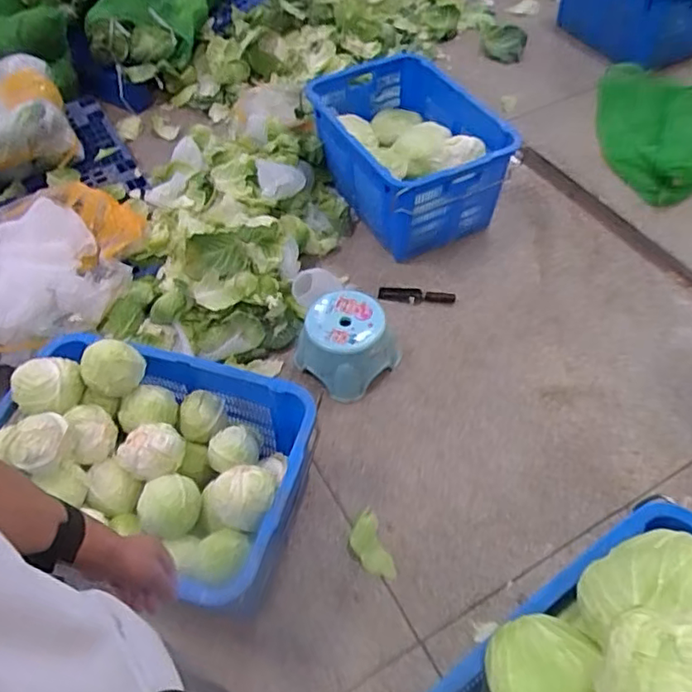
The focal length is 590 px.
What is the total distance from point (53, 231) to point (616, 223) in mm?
1842

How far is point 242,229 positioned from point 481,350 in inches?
32.31

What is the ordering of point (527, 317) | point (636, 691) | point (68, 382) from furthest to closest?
point (527, 317)
point (68, 382)
point (636, 691)

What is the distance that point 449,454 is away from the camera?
1.526m

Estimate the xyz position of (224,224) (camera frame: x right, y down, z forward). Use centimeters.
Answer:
(-37.8, -37.8, 182.9)

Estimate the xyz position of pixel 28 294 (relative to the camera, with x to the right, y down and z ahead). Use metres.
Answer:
(-0.835, -0.136, 1.543)

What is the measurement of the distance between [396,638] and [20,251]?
4.595ft

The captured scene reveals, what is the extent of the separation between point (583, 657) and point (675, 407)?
109.0 centimetres

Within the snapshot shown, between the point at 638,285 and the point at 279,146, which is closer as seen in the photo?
the point at 638,285

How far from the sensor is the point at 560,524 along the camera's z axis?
144.4cm

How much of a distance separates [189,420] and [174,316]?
0.442 metres

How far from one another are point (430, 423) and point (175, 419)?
2.150 ft

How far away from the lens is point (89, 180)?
2096 millimetres

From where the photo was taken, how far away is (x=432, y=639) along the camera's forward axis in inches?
50.49

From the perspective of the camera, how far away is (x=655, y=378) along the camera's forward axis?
5.527 feet

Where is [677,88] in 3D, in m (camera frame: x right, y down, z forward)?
(1.327, -1.032, 2.348)

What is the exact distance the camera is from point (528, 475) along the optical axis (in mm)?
1529

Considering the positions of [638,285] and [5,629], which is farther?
[638,285]

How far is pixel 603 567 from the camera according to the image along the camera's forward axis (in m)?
0.837

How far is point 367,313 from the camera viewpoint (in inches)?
63.78

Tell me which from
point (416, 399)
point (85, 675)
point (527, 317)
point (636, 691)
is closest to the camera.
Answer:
point (85, 675)

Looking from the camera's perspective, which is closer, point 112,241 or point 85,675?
point 85,675

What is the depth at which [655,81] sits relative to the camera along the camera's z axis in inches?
94.89
